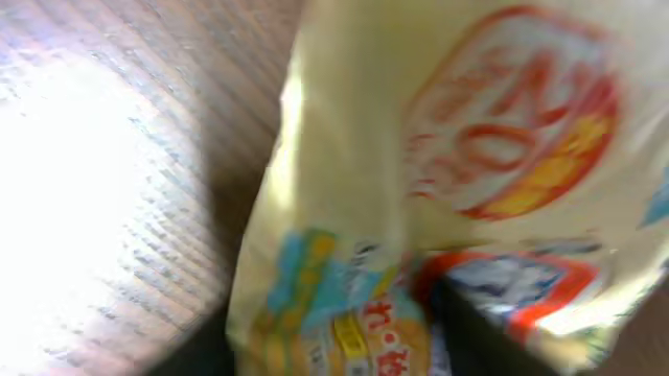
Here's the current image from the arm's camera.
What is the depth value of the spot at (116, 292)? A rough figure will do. 0.09 m
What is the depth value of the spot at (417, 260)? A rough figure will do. 0.10 m
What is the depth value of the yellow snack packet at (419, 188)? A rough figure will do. 0.10 m
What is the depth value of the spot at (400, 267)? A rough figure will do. 0.10 m
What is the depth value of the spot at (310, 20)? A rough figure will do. 0.07 m
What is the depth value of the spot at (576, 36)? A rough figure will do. 0.09 m
